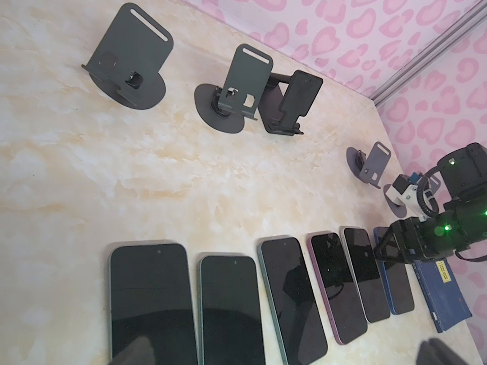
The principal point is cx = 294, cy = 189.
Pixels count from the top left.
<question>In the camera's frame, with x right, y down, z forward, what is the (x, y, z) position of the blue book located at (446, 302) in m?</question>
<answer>[0.343, 0.219, 0.603]</answer>
